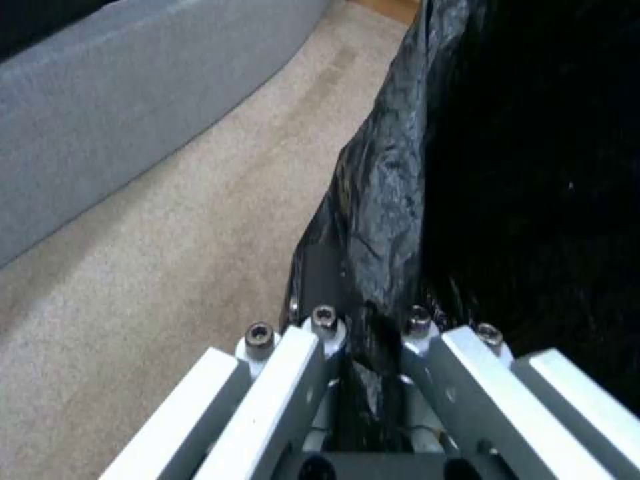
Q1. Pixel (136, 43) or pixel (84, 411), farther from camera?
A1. pixel (136, 43)

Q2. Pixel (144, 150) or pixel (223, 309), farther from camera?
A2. pixel (144, 150)

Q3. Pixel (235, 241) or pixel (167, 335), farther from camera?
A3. pixel (235, 241)

